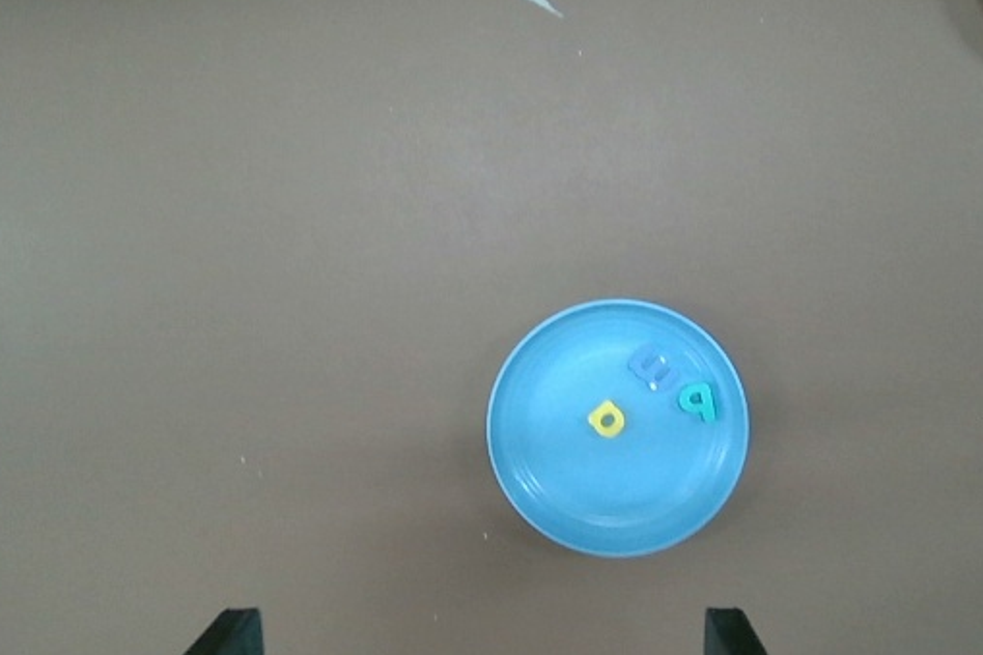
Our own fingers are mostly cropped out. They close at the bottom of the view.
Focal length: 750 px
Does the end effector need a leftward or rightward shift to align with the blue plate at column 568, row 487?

right

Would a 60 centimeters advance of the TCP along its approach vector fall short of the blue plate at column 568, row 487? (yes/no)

No

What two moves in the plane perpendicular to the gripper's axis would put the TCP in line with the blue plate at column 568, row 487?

Right by 3.7 centimeters, down by 8.8 centimeters

